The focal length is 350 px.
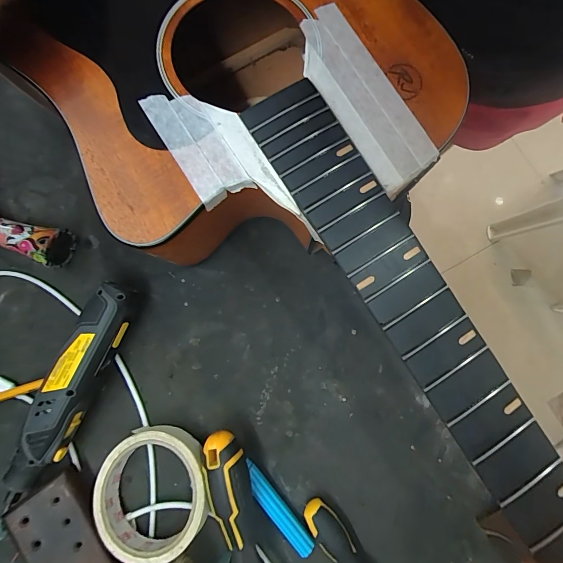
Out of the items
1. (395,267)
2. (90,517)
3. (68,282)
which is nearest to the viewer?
(395,267)

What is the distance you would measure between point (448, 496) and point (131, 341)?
1.042 feet

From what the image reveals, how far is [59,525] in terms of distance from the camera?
0.307 meters

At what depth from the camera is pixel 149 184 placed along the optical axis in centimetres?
23.8

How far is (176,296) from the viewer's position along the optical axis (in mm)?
346

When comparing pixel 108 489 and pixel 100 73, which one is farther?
pixel 108 489

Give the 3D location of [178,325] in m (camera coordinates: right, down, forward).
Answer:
(-0.098, 0.039, 0.345)

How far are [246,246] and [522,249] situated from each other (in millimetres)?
1110

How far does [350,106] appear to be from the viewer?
0.238m

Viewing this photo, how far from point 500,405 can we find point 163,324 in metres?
0.281

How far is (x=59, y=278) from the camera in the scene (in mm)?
353

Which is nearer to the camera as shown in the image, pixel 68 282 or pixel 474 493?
pixel 474 493

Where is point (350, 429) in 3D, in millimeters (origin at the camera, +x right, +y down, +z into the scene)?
(64, 131, 332)

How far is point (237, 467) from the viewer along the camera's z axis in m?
0.295

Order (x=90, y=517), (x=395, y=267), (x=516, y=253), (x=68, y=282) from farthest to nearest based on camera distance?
(x=516, y=253) → (x=68, y=282) → (x=90, y=517) → (x=395, y=267)

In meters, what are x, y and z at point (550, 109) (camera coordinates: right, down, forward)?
(0.353, -0.227, 0.414)

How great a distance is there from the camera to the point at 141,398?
1.122ft

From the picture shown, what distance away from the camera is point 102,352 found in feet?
1.023

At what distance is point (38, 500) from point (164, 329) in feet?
0.507

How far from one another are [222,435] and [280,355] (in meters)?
0.082

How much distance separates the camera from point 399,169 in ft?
0.772

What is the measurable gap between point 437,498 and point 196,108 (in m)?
0.382
